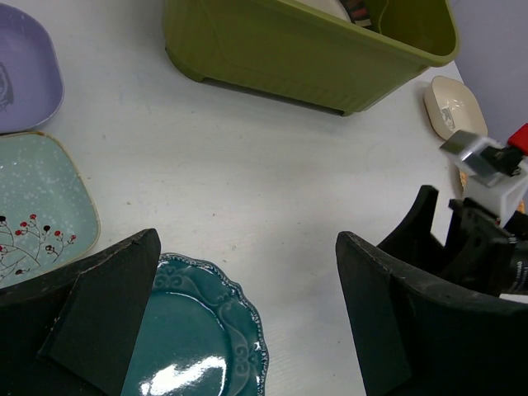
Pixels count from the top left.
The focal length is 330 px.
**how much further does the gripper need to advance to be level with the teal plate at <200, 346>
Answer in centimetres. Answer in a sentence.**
The forward distance from the fingertips along the approach axis to the teal plate at <200, 346> is 1.0 cm.

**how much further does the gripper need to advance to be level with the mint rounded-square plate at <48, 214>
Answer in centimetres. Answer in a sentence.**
The forward distance from the fingertips along the approach axis to the mint rounded-square plate at <48, 214> is 9.7 cm.

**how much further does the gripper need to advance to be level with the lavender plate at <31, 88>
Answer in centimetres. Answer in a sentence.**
The forward distance from the fingertips along the approach axis to the lavender plate at <31, 88> is 21.7 cm.

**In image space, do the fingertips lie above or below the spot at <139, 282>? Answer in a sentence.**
The fingertips appear above the spot at <139, 282> in the picture.

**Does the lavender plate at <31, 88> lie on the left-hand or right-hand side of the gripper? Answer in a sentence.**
To line up with the lavender plate at <31, 88>, the gripper must shift left.

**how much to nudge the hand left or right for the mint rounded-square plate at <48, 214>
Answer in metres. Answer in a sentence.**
With respect to the gripper tips, the lateral displacement of the mint rounded-square plate at <48, 214> is 0.192 m left.

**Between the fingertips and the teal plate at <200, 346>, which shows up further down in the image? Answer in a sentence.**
In the image, the teal plate at <200, 346> appears further down.

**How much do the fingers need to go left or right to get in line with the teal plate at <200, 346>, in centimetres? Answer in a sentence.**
The side-to-side move that centers the gripper on the teal plate at <200, 346> is 5.2 cm left.

